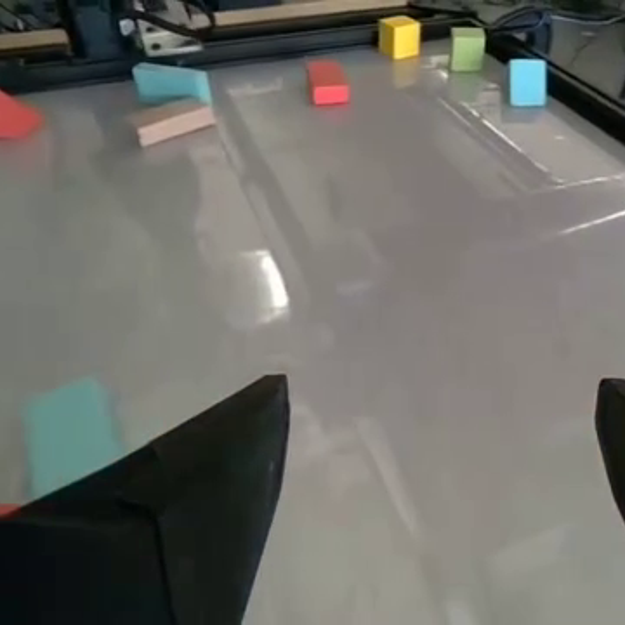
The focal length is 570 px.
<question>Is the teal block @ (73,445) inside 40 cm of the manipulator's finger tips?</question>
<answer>yes</answer>
